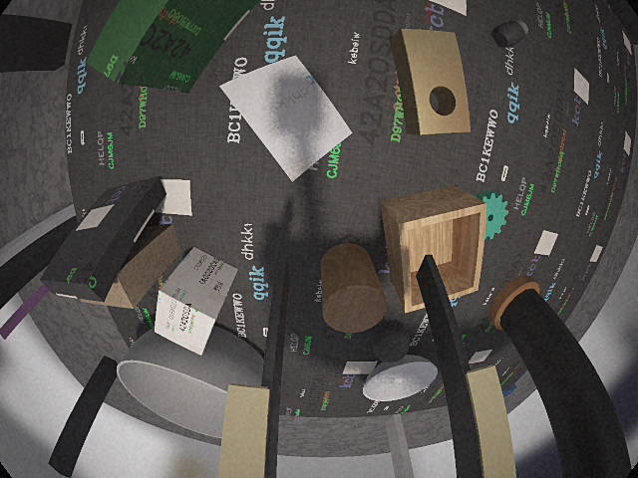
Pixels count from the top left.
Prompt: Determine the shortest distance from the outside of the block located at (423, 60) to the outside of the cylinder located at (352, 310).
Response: 0.11 m

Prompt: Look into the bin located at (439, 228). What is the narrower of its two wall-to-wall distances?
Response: 0.06 m

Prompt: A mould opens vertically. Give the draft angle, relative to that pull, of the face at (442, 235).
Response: 90 deg

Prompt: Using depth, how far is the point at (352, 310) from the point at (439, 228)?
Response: 0.12 m

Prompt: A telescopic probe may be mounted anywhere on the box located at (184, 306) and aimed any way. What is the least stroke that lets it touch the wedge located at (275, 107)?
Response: 0.12 m

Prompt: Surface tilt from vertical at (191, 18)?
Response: 0 deg

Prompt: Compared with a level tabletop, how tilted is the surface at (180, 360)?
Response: 87 deg

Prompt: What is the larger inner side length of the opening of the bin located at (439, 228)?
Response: 0.07 m

